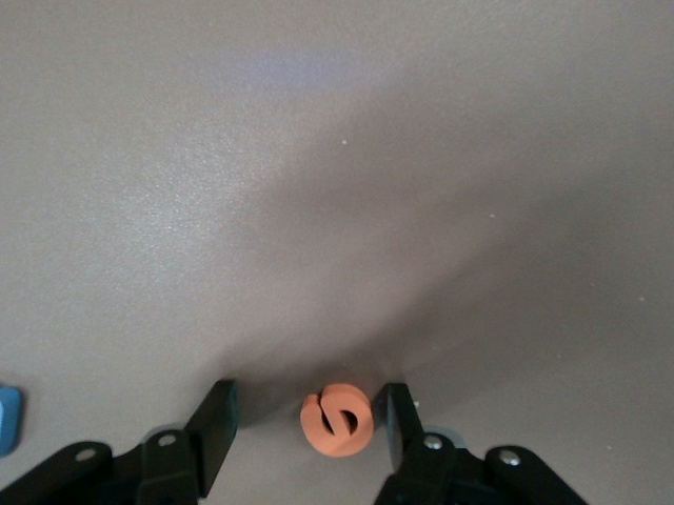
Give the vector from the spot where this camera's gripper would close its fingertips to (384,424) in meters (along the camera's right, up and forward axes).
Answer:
(0.028, -0.005, -0.010)

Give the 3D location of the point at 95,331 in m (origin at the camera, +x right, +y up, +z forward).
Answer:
(-0.091, -0.029, 0.151)

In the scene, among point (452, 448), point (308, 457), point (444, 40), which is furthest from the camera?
point (308, 457)

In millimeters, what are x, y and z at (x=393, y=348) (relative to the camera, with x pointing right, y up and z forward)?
(20, -35, 149)

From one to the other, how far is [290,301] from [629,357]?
0.126 metres

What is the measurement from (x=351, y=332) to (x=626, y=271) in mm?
100

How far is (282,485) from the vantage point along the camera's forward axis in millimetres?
159

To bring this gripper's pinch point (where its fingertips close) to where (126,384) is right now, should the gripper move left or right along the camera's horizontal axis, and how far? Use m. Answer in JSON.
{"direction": "left", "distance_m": 0.070}

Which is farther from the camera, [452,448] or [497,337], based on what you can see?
[497,337]

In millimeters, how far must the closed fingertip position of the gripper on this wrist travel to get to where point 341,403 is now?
22

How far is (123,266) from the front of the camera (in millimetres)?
147

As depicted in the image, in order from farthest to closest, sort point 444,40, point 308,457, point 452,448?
point 308,457 → point 444,40 → point 452,448

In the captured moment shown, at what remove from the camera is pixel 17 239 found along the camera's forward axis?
146 millimetres

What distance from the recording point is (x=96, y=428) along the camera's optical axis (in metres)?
0.157

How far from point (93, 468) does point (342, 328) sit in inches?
3.27

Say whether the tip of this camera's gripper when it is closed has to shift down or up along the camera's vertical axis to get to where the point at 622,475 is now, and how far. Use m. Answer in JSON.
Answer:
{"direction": "down", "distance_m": 0.025}

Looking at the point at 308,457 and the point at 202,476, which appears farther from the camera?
the point at 308,457

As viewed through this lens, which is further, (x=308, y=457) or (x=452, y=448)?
(x=308, y=457)

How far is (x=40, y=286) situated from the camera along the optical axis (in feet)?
0.487

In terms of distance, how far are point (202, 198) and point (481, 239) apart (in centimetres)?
9.9

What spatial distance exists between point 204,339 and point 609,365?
149mm

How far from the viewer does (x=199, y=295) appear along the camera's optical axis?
0.484 feet

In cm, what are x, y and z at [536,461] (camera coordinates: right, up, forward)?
(5.0, -5.3, 10.3)

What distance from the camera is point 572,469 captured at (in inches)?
6.12

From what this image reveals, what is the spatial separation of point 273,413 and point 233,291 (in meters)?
0.049

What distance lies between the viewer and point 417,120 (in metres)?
0.137

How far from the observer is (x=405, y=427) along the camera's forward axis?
12.2 centimetres
